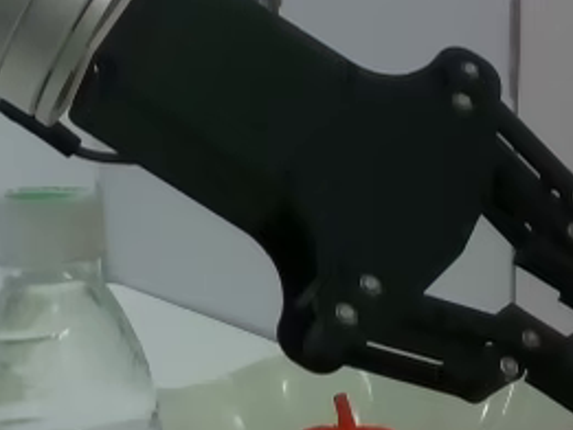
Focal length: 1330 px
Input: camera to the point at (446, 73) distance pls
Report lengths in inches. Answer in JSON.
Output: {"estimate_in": 12.8}
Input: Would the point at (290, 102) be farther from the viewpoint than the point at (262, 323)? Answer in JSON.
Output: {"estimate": false}
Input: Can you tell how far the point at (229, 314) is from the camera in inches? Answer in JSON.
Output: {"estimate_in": 34.0}
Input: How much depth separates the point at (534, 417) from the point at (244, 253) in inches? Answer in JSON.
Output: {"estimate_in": 10.6}
